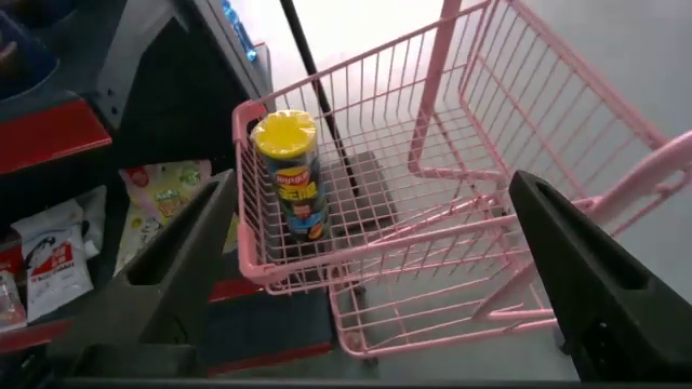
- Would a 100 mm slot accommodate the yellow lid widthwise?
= yes
